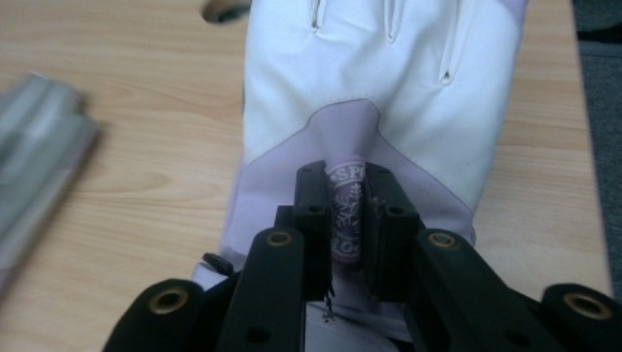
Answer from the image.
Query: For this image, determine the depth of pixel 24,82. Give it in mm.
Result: Approx. 232 mm
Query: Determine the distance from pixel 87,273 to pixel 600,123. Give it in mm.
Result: Approx. 1086 mm
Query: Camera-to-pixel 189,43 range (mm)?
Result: Approx. 255 mm
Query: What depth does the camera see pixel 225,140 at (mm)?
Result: Approx. 202 mm
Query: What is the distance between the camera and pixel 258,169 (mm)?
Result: Approx. 118 mm
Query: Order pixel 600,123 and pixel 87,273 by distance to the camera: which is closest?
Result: Pixel 87,273
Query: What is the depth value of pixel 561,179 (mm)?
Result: Approx. 156 mm
